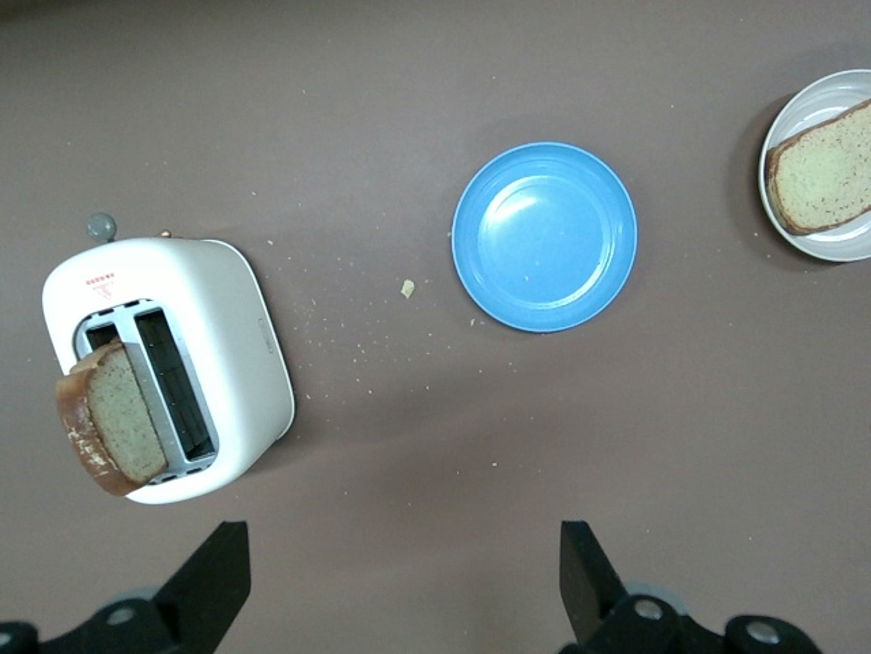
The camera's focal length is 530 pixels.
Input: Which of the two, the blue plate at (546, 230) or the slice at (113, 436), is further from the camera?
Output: The blue plate.
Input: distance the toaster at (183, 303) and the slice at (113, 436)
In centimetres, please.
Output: 11.2 centimetres.
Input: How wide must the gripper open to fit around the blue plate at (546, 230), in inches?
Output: 7.8 inches.
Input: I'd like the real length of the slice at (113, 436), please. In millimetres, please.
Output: 103 millimetres.
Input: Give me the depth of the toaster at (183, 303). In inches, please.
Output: 16.6 inches.
